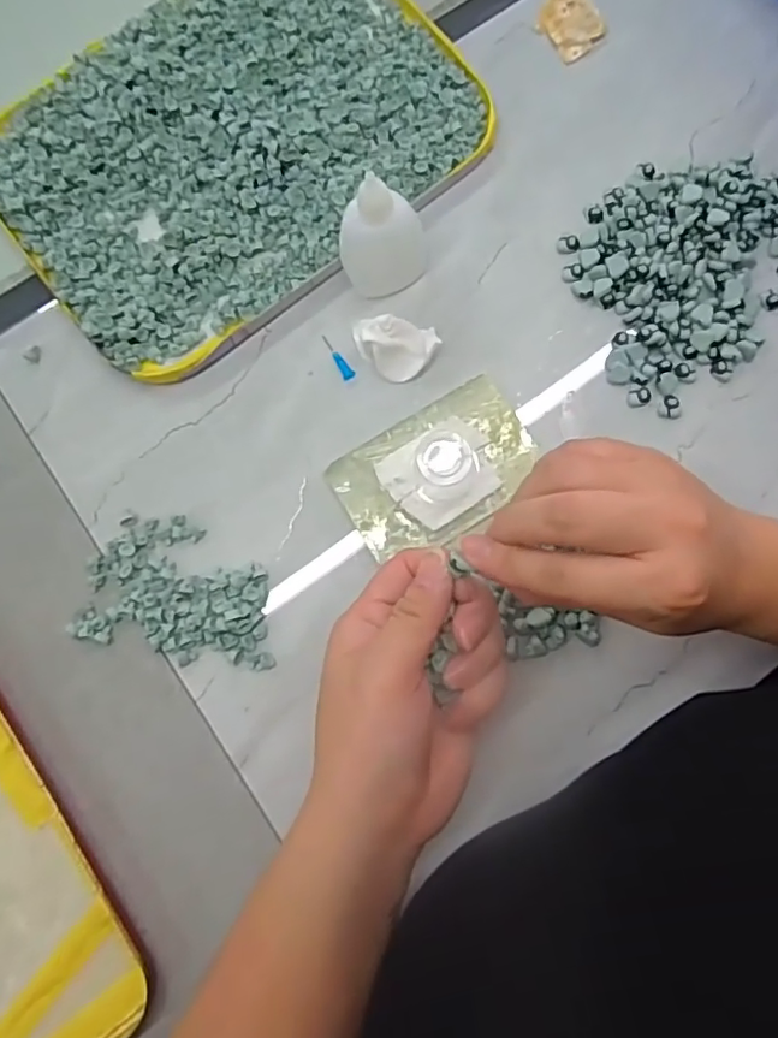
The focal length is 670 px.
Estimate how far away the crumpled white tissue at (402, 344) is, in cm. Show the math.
Opposite edges: (354, 341), (441, 341)
Actual size ≈ 4.8 cm
Apparent size = 441 − 354 = 87 px
Distance = focal length × actual size / apparent size = 670 × 4.8 / 87 = 37.0 cm
